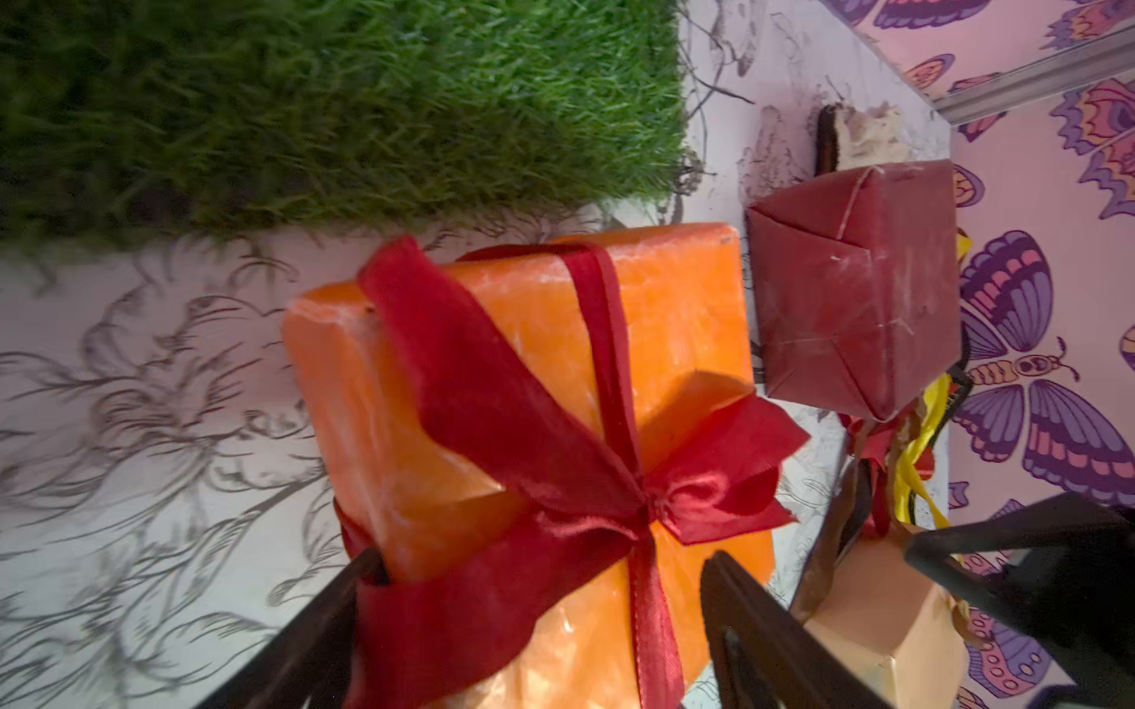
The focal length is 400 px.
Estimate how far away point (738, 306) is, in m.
0.139
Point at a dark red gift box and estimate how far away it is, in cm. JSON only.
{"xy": [853, 237], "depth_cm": 22.5}
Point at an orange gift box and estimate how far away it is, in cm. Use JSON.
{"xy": [423, 500], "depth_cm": 7.6}
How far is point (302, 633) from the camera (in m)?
0.068
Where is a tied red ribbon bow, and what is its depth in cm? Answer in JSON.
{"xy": [423, 658], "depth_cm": 7.0}
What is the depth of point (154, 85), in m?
0.104
